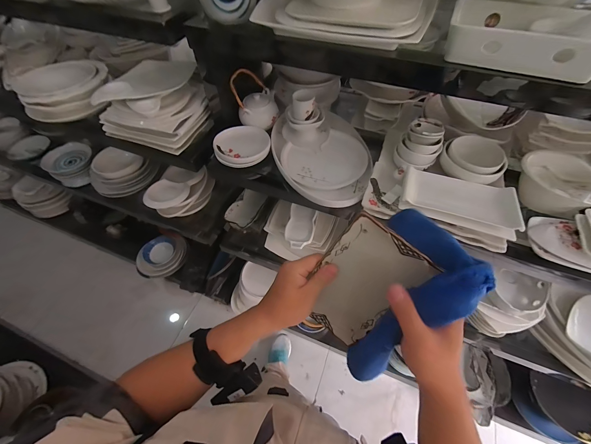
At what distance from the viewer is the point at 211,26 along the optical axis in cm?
139.4

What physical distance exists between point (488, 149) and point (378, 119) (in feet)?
1.055

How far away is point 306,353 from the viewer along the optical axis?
1391 mm

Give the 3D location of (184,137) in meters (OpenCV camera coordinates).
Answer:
(-0.356, -0.272, 0.835)

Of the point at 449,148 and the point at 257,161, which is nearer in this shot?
the point at 449,148

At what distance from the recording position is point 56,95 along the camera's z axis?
858 mm

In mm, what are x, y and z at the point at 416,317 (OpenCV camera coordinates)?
(126, 99, 272)

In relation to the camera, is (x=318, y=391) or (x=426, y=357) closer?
(x=426, y=357)

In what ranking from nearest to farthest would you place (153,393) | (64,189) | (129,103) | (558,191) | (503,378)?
1. (153,393)
2. (558,191)
3. (129,103)
4. (503,378)
5. (64,189)

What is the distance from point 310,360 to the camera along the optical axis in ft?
4.531

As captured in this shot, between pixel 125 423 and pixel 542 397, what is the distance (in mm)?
1445

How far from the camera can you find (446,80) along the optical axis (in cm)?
107.8

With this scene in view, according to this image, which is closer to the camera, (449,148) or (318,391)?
(449,148)

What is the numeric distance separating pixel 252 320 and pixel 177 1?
2.930 feet

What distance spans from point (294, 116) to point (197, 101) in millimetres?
348

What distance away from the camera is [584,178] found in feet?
2.213

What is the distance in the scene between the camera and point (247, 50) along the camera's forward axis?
1.583 m

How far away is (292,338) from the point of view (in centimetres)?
140.3

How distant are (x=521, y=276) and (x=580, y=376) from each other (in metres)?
0.331

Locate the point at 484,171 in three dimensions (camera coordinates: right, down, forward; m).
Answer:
(0.481, -0.129, 0.663)

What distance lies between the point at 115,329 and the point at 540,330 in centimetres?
215.8

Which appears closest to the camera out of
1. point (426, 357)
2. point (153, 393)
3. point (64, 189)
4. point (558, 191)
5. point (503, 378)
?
point (426, 357)

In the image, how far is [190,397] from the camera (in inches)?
14.08
